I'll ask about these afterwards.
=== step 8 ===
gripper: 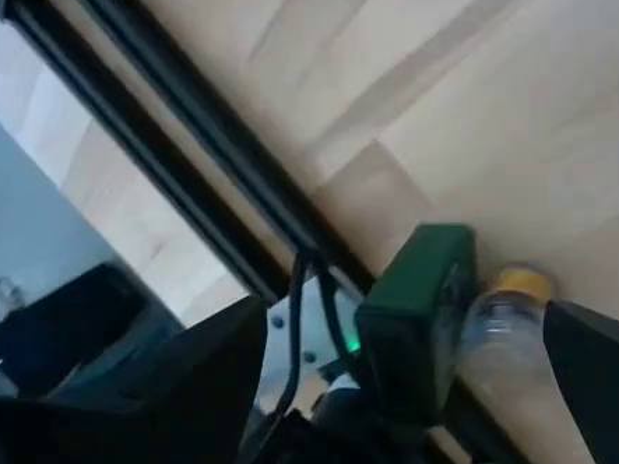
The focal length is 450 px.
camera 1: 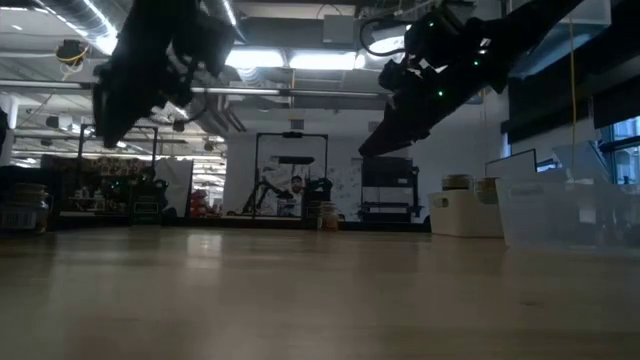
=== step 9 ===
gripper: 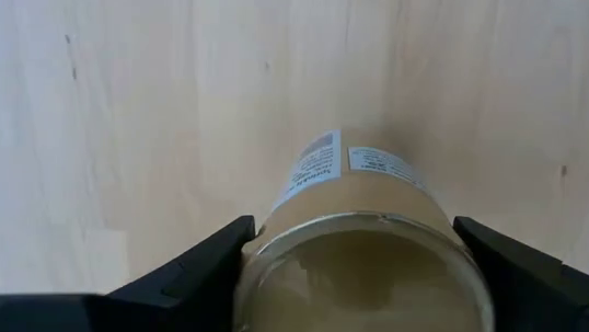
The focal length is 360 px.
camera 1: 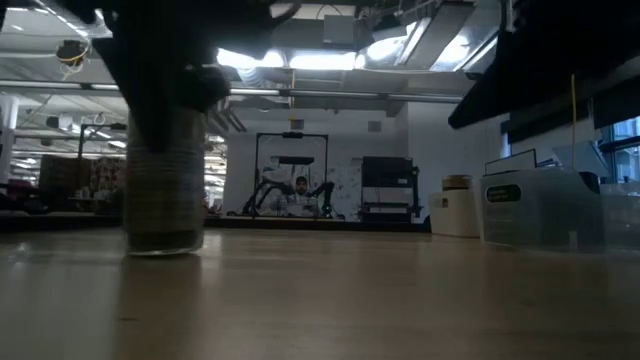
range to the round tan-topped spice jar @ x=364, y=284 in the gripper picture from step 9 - 0.078m
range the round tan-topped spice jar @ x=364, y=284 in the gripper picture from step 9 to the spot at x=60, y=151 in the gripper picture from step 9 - 0.187m
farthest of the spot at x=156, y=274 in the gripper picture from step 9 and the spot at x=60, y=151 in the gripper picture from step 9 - the spot at x=60, y=151 in the gripper picture from step 9
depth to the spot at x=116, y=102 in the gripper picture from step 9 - 0.185m
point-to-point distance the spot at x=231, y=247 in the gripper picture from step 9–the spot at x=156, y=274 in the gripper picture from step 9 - 0.018m
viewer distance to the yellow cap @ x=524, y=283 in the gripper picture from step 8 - 0.205m
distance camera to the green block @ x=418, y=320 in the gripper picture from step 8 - 0.169m
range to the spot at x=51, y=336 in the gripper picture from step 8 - 1.778m
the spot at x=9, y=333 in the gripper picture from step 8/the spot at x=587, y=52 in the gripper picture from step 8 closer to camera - the spot at x=587, y=52 in the gripper picture from step 8
